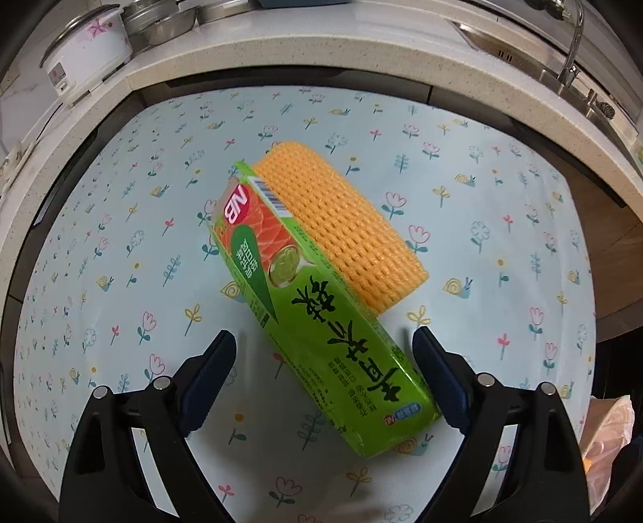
For this image, determine the depth of the spot at pixel column 174, row 234. I need it in centimetres. No need to be exact. Digits only.
16
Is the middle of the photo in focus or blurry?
In focus
Looking at this photo, is the spot at pixel column 448, row 75 or the long green cardboard box @ column 318, row 317 farther from where the picture was taken?
spot at pixel column 448, row 75
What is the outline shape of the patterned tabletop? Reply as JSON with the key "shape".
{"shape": "round"}
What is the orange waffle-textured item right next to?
It is right next to the green carton with dark Chinese characters on it.
From this vantage point, how far off is the floral-covered table @ column 120, row 281? I need it in centimetres. No need to be exact. Digits only.
15
